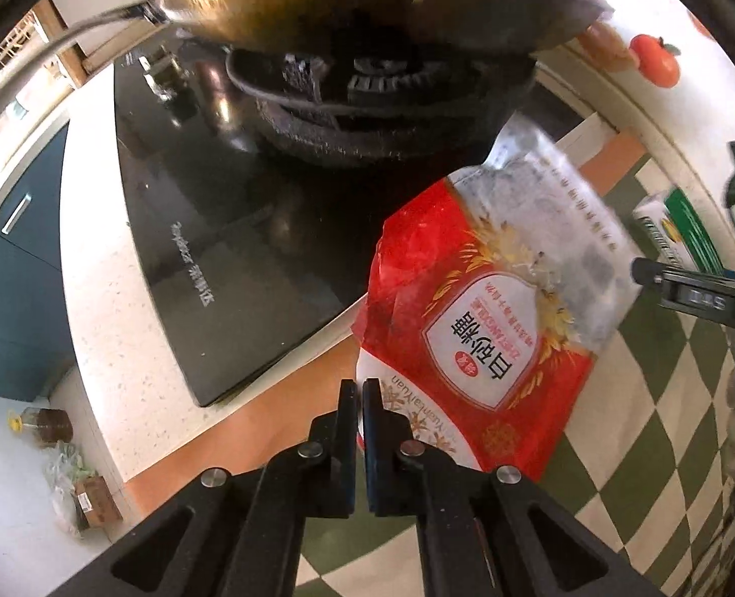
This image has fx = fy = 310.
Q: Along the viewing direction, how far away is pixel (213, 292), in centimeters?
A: Maybe 17.4 cm.
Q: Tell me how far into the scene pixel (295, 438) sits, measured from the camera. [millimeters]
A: Pixel (295, 438) sits about 149 mm away.
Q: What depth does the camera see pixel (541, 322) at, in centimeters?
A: I'd estimate 15.3 cm.
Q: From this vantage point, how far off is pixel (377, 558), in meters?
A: It's about 0.124 m away.
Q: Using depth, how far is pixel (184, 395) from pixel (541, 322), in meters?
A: Close to 0.215 m.
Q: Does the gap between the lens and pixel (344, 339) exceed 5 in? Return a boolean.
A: True
